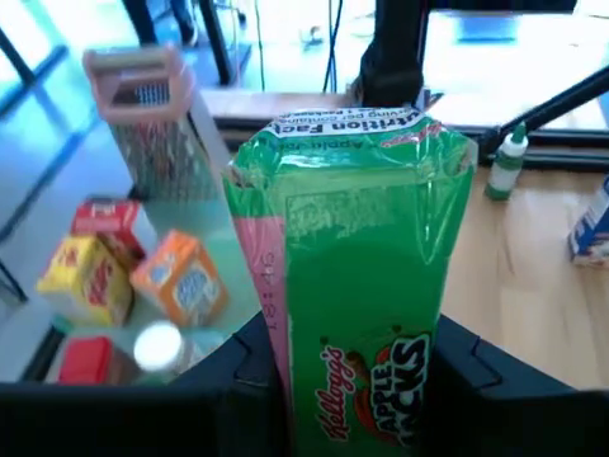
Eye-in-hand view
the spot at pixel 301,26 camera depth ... 2787 mm
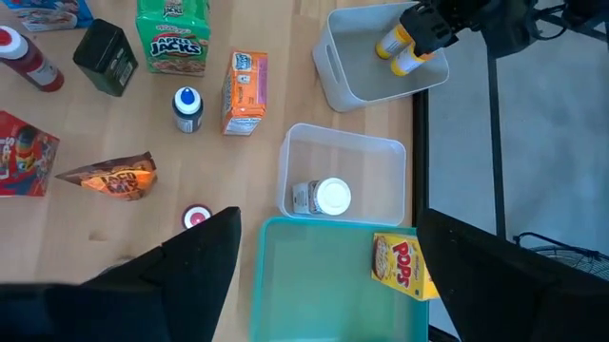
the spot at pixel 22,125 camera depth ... 299 mm
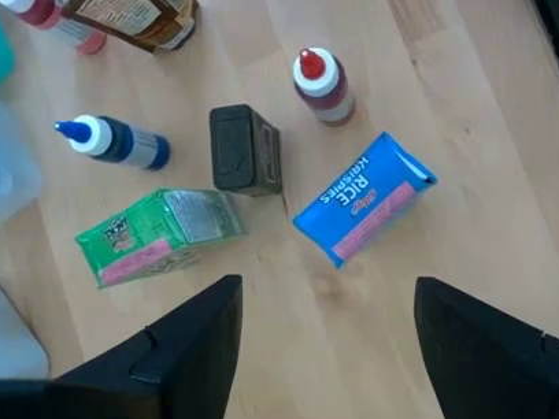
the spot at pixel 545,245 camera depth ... 327 mm
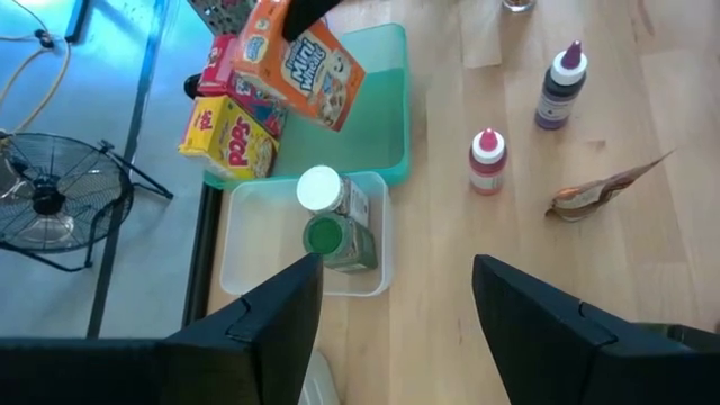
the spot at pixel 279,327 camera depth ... 69 mm
